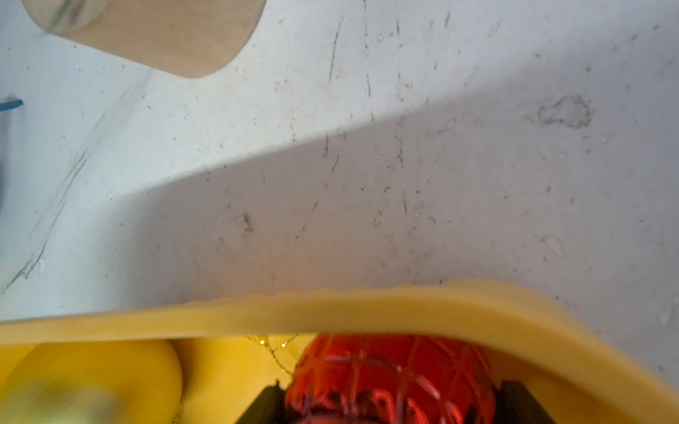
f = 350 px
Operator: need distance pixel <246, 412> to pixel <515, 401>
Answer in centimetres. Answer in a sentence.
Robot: The 3D distance between pixel <246, 412> and pixel <515, 401> comes to 6.2 cm.
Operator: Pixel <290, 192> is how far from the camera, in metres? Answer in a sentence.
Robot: Pixel <290, 192> lies at roughly 0.146 m from the camera.
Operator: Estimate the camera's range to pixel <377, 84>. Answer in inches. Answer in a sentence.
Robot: Pixel <377, 84> sits 4.9 in from the camera.
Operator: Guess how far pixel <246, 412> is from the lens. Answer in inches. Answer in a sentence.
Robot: The distance from the camera to pixel <246, 412> is 3.4 in.
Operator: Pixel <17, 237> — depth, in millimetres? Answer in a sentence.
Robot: From where the picture was taken, pixel <17, 237> is about 251 mm away.
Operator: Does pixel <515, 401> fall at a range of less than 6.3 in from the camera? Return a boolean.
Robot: True
